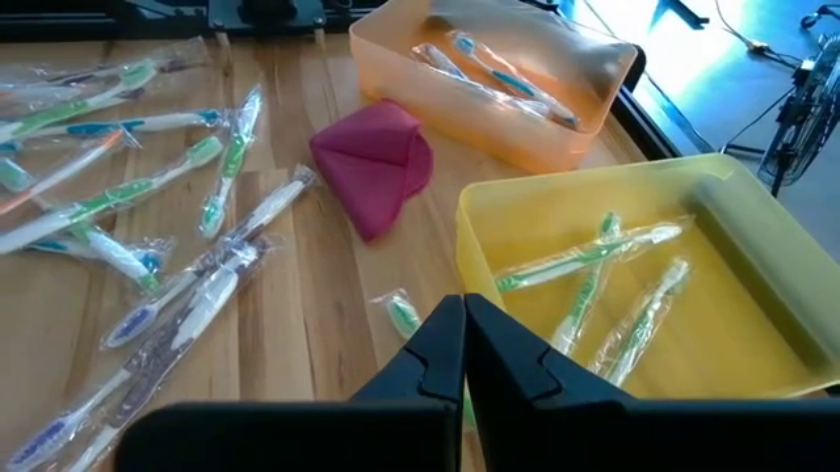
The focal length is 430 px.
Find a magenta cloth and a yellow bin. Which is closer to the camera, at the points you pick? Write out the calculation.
Magenta cloth: at (372, 151), depth ≈ 37.8 cm
Yellow bin: at (744, 342), depth ≈ 32.5 cm
Depths: 32.5 < 37.8
Closer: yellow bin
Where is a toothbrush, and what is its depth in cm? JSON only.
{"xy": [250, 112], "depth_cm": 41.1}
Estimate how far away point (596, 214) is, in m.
0.364
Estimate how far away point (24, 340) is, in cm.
26.7
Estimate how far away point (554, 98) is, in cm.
46.5
